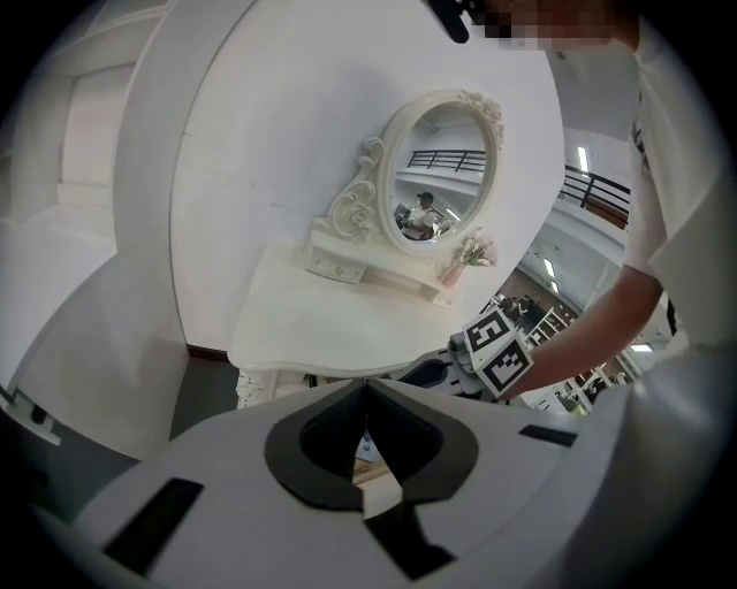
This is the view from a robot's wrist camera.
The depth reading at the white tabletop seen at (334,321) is 372mm.
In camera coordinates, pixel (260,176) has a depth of 394mm.
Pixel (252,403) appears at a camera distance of 307mm.
